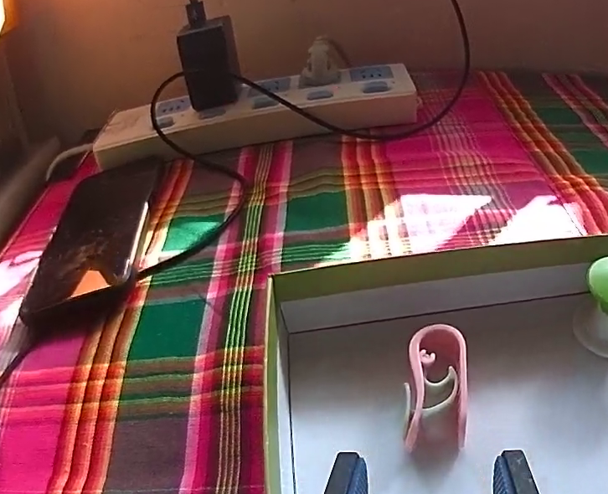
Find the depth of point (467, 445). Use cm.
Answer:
Approximately 16.9cm.
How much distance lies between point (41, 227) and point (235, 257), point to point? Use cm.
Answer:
Approximately 18.8cm.
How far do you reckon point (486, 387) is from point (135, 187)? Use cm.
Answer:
Approximately 26.6cm.
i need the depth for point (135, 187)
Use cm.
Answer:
Approximately 34.7cm.
